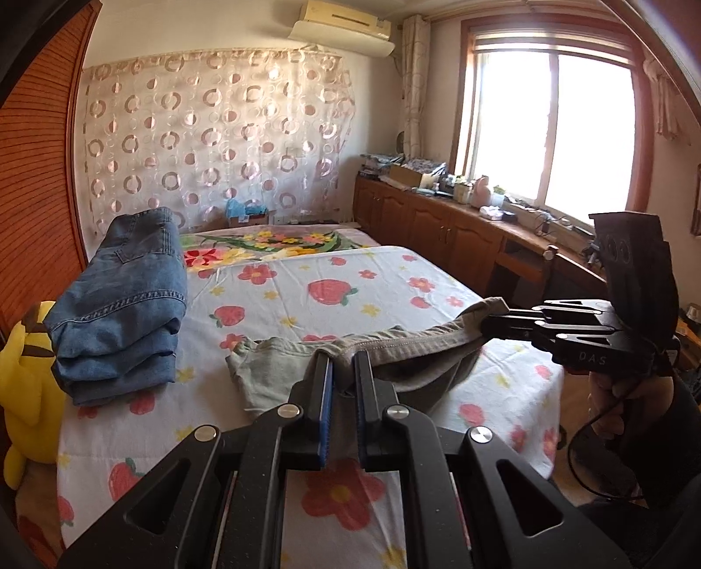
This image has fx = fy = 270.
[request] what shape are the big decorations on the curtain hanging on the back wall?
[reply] round rings
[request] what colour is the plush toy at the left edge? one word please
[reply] yellow
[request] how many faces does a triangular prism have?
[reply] five faces
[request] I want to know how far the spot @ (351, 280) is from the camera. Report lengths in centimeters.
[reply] The spot @ (351, 280) has a depth from the camera of 44.8 centimetres.
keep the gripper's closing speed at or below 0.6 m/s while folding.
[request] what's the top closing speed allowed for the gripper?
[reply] the gripper can close at up to 0.6 m/s.
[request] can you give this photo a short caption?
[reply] two black grippers handle a piece of clothing on a flowery covered surface in a bedroom.
